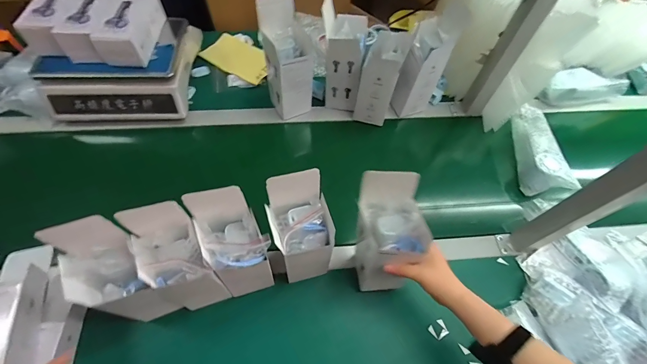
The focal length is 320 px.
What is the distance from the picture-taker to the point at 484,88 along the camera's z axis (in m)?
0.731

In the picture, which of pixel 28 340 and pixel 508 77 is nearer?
pixel 28 340

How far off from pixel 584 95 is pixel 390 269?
71.5 cm

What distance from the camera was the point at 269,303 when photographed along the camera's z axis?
55.1 centimetres

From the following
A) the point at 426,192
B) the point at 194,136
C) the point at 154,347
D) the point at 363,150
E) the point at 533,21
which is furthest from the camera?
the point at 426,192

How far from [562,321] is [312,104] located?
61.9 centimetres

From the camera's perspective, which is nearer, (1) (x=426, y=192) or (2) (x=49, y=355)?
(2) (x=49, y=355)

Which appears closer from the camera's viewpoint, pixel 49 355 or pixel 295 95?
pixel 49 355

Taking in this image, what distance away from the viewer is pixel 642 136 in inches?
36.51

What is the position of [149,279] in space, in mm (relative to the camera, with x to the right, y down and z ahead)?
(-216, 121, 400)

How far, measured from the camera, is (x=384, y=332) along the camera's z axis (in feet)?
1.805

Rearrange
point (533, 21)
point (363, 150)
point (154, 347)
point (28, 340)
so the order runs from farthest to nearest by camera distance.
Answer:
1. point (363, 150)
2. point (533, 21)
3. point (154, 347)
4. point (28, 340)

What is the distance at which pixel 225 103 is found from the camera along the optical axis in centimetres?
76.9

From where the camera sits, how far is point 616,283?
0.512 m

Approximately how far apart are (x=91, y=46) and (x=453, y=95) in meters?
0.788

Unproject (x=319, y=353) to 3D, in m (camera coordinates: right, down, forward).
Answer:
(-0.007, 0.282, 0.529)

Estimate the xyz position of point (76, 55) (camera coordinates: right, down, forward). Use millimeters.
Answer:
(-483, -248, 630)

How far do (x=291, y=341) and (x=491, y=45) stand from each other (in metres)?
0.683

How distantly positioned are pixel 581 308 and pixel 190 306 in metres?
0.596

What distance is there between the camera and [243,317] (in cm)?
53.6

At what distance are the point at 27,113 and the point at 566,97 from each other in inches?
48.48

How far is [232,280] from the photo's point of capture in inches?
21.12

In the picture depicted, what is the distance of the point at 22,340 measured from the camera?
42.2 cm
